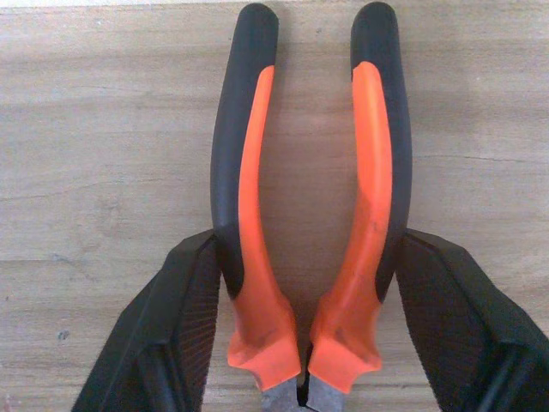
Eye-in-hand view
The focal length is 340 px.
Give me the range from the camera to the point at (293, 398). 9.0 centimeters
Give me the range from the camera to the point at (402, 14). 11.0 centimeters
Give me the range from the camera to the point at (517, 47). 11.0 centimeters
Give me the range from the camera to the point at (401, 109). 8.8 centimeters
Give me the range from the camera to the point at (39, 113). 11.2 centimeters
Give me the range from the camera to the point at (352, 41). 9.7 centimeters
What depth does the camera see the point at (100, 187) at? 10.9 centimeters
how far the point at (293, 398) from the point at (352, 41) 10.1 centimeters
